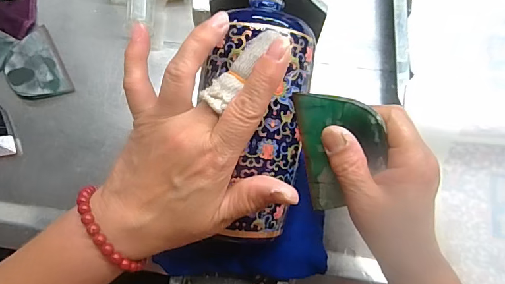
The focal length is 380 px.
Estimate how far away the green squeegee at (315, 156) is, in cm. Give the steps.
Endpoints: (326, 94), (326, 210)
Physical size ≈ 8.3 cm
Size in the image = 210 - 94 = 116 px
Depth = focal length × physical size / size in the image = 380 × 8.3 / 116 = 27.2 cm
